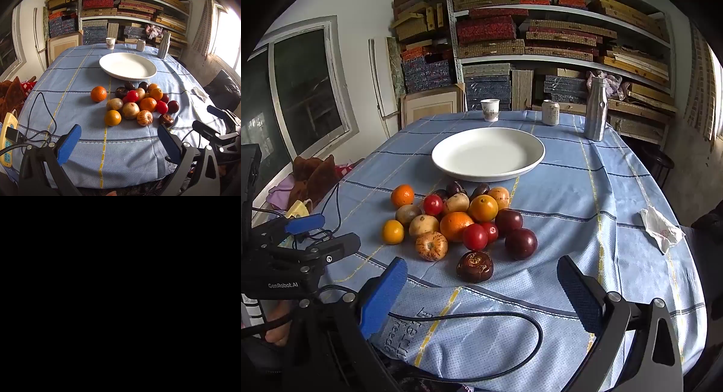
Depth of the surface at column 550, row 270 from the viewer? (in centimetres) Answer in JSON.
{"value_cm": 20.0}
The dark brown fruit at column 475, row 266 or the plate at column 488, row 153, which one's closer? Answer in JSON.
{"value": "dark brown fruit"}
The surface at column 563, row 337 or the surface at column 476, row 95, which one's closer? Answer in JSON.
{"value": "surface at column 563, row 337"}
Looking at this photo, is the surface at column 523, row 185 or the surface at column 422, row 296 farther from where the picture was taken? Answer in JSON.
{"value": "surface at column 523, row 185"}
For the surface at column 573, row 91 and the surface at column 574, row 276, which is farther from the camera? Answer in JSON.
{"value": "surface at column 573, row 91"}
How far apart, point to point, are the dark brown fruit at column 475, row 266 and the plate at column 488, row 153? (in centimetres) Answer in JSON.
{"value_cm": 31.0}
